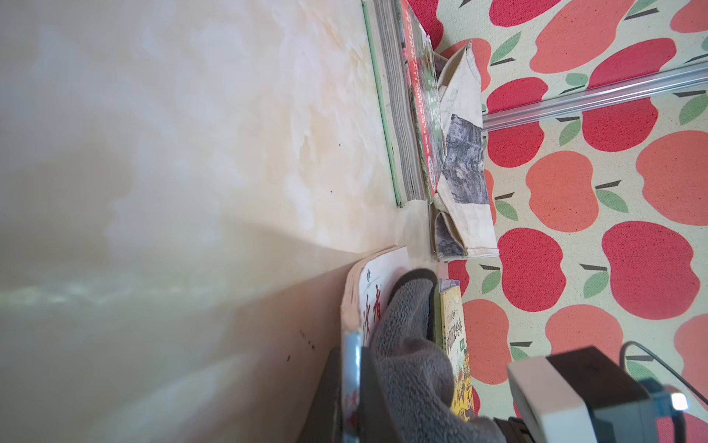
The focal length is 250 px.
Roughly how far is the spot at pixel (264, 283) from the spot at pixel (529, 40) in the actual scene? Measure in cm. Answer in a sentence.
The direct distance between the spot at pixel (264, 283) and the spot at pixel (529, 40) works out to 62.0 centimetres.
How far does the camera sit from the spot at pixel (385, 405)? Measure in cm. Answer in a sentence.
The image puts the spot at pixel (385, 405) at a depth of 6.5 centimetres.
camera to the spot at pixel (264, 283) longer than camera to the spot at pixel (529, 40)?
No.
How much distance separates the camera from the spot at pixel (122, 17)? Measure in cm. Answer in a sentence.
From the viewpoint of this photo, the spot at pixel (122, 17) is 5.7 centimetres away.
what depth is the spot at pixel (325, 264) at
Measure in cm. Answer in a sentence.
The spot at pixel (325, 264) sits 12.4 centimetres from the camera.
